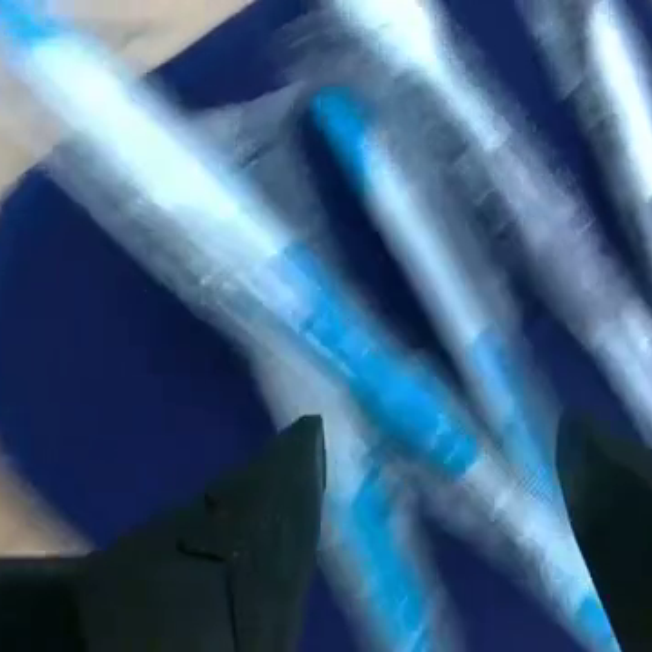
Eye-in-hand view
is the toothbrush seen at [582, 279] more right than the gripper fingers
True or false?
True.

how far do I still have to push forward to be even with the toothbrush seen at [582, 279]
Still 4.0 cm.

